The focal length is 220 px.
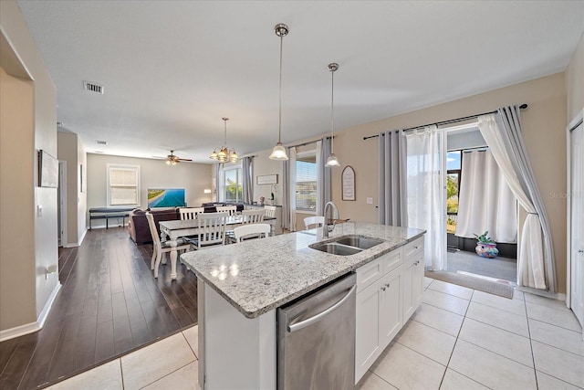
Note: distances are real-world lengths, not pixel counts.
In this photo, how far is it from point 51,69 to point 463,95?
512 centimetres

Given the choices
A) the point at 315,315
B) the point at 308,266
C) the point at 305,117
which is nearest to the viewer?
the point at 315,315

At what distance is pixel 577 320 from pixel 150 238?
22.9 feet

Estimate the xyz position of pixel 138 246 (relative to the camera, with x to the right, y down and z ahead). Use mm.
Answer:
(-3587, 1192, 5188)

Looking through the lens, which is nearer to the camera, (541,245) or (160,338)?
(160,338)

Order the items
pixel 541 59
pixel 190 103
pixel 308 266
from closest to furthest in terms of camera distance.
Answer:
pixel 308 266
pixel 541 59
pixel 190 103

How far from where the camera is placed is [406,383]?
4.99 ft

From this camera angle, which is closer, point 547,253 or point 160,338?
point 160,338

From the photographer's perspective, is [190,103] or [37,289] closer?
[37,289]

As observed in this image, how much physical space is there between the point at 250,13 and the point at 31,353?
10.5 feet

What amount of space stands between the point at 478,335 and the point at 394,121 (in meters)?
3.24

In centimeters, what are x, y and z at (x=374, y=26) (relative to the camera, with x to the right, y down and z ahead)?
(69, -141, 186)

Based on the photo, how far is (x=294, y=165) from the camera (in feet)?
19.1

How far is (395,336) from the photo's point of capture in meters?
1.97

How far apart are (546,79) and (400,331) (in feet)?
10.9

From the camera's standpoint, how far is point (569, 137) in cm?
239

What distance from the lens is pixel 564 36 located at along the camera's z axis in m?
1.98

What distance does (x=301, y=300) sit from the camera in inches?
40.3

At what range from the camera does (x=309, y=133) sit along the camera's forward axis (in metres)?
5.15

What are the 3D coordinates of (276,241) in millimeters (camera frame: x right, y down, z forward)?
(-138, 403, 1924)

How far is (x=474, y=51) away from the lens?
2184 mm

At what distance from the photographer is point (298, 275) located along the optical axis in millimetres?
1171

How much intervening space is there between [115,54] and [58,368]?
2720mm
